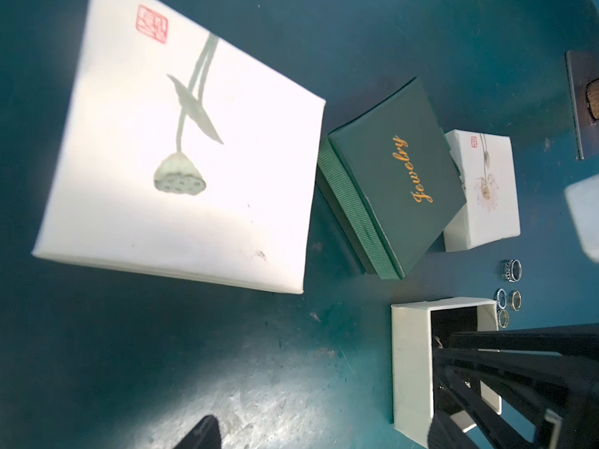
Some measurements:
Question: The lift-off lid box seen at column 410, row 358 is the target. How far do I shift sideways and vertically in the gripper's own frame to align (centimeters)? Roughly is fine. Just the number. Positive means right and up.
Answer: (6, -5)

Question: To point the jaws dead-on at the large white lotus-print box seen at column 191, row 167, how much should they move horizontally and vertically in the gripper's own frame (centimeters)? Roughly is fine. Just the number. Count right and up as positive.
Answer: (-5, 7)

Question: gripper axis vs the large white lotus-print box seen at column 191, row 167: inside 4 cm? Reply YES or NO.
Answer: NO

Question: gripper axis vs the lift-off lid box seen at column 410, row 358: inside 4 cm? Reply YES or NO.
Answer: NO

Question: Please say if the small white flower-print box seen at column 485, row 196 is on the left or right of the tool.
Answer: right

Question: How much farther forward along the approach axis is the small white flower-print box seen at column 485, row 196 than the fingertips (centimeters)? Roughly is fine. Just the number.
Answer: 16

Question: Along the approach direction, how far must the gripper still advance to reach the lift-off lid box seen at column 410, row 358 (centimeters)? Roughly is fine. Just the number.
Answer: 7

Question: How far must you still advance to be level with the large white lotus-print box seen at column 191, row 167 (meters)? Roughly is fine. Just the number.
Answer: 0.04

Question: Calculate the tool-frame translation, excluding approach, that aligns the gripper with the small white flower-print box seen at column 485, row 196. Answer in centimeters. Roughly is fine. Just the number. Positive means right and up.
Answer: (13, 3)

